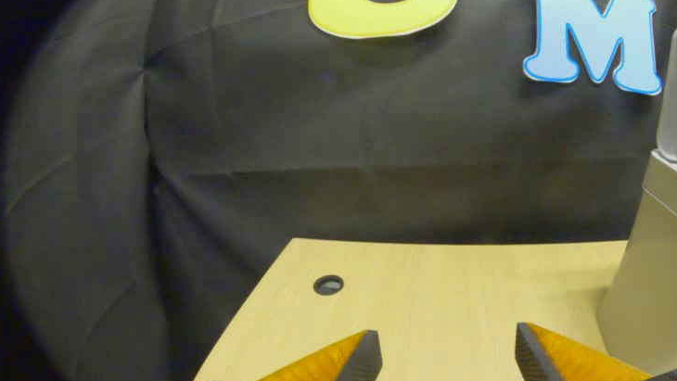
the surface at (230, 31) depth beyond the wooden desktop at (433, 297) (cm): 19
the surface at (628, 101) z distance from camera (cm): 37
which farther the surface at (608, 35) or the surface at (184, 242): surface at (184, 242)
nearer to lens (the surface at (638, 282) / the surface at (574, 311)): surface at (638, 282)
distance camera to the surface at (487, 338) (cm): 34
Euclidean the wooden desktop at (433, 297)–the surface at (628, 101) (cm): 62
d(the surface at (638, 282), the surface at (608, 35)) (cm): 56
